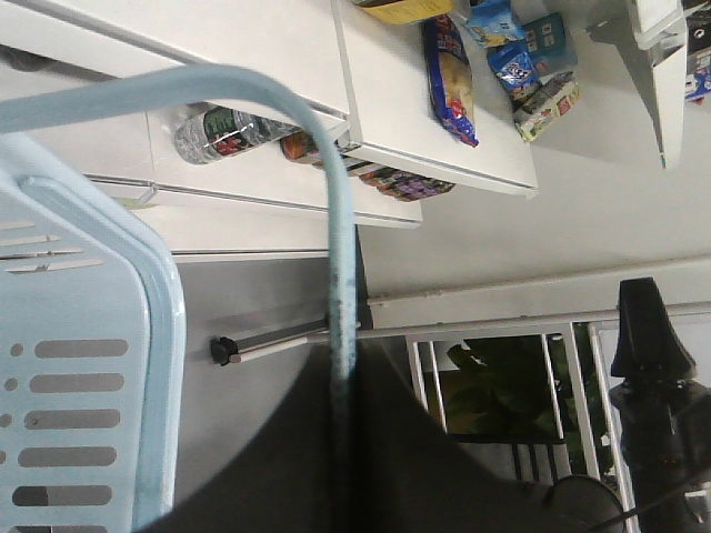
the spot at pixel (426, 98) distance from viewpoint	30 in
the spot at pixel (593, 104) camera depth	54 in
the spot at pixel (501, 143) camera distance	43 in
